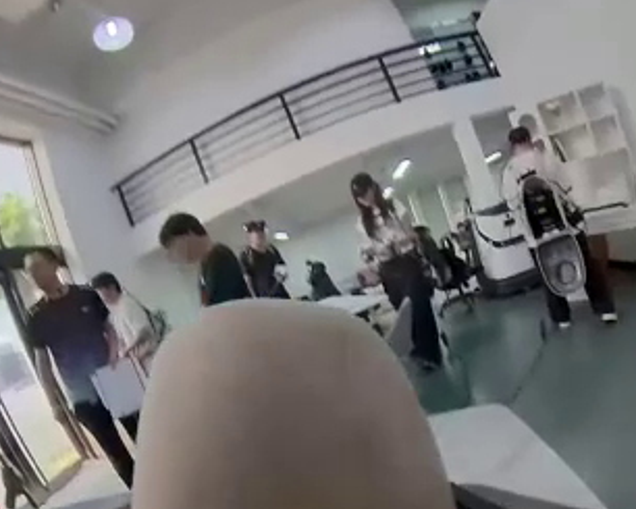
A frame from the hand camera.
What depth does the camera see the spot at (40, 208) at? Measure in cm. Number only. Answer: 340
Measure the straight-line distance from the spot at (181, 73) to the spot at (23, 445). Measure in cm. Number only. Answer: 539
Of the spot at (113, 84) and the spot at (23, 445), which one is farther from the camera? Answer: spot at (113, 84)
Could you estimate how far the spot at (181, 73) is from the camera? Measure in cm. Number only. Answer: 463
